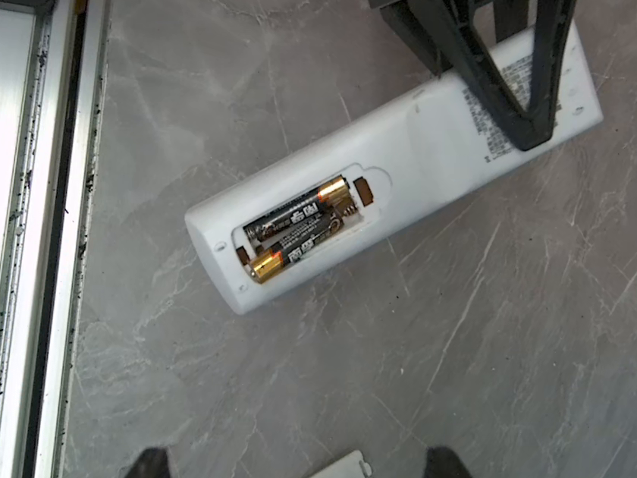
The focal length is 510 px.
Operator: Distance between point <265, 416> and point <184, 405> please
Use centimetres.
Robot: 4.9
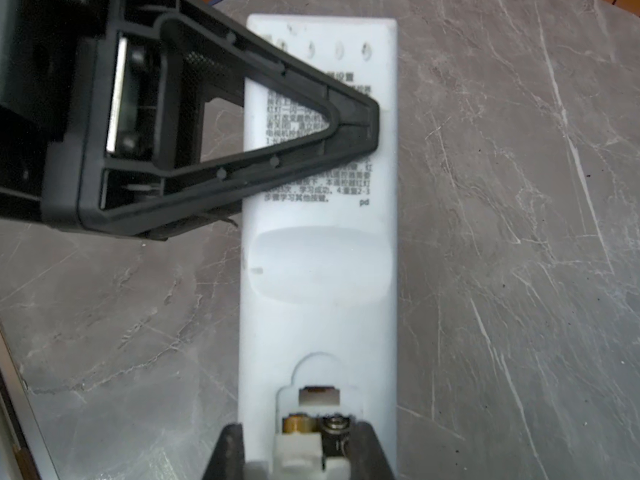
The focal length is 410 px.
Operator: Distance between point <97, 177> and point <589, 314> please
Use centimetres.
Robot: 33.4
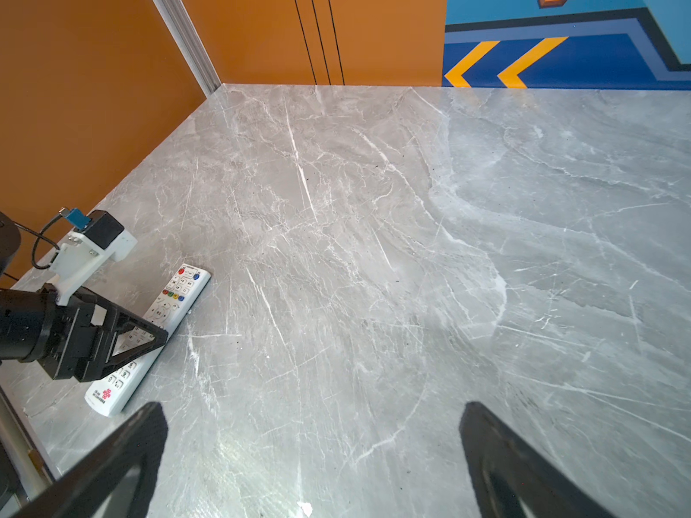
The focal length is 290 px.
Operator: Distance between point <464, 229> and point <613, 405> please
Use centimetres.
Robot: 18.6
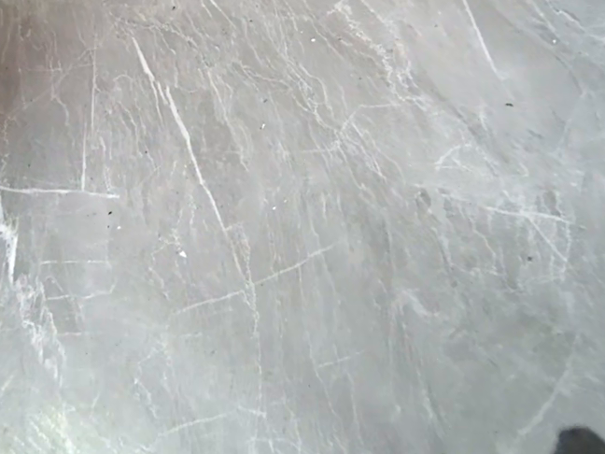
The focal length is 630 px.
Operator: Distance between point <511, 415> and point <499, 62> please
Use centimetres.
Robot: 14.5
